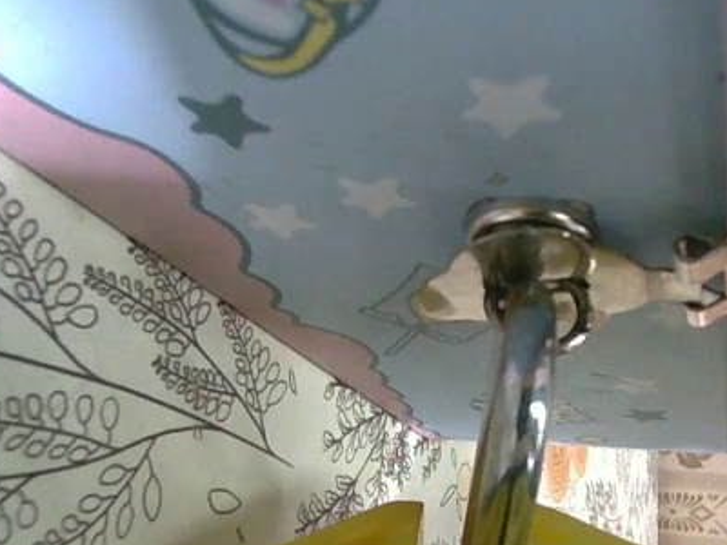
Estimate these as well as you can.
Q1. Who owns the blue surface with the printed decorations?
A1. The photo does not show who owns the blue surface, so I cannot tell.

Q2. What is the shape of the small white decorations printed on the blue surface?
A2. The small white decorations are shaped like five-pointed stars.

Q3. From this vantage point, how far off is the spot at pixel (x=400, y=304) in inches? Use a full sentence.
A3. In this image, the depth of the spot at pixel (x=400, y=304) is roughly 3 in.

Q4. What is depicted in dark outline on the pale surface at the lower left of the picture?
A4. Branches with leaves.

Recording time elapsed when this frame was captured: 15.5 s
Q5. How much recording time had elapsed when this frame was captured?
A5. The elapsed recording time was 15.5 seconds.

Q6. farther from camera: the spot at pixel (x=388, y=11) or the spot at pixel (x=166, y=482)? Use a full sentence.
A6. As for the spot at pixel (x=388, y=11) and the spot at pixel (x=166, y=482), the farther away is the spot at pixel (x=166, y=482).

